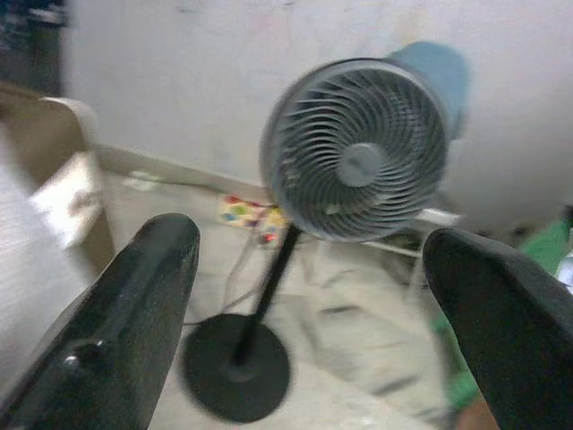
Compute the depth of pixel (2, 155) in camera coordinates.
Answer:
approx. 7.3in
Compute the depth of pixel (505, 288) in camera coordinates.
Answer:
approx. 2.7in
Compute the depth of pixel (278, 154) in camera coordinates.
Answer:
approx. 19.0in
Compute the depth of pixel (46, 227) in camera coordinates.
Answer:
approx. 7.8in
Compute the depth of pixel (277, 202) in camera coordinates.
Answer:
approx. 20.1in
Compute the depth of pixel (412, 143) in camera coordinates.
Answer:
approx. 19.2in
